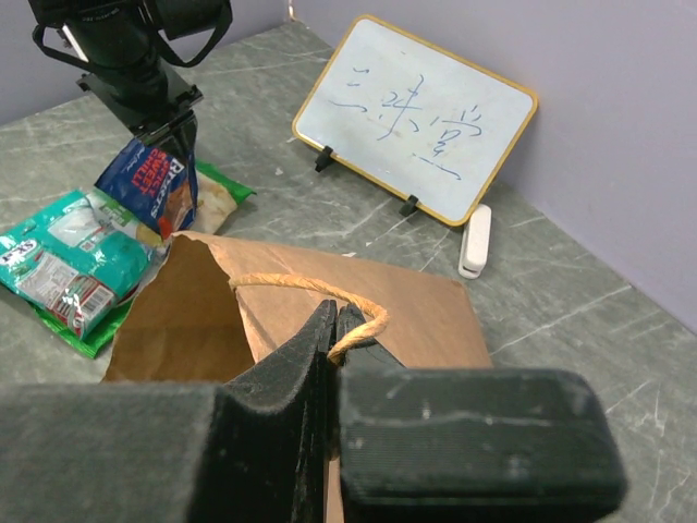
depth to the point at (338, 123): 25 inches.
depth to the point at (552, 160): 23 inches.
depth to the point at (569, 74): 21 inches.
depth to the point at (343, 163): 25 inches.
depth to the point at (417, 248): 23 inches.
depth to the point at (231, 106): 28 inches.
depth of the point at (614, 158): 21 inches.
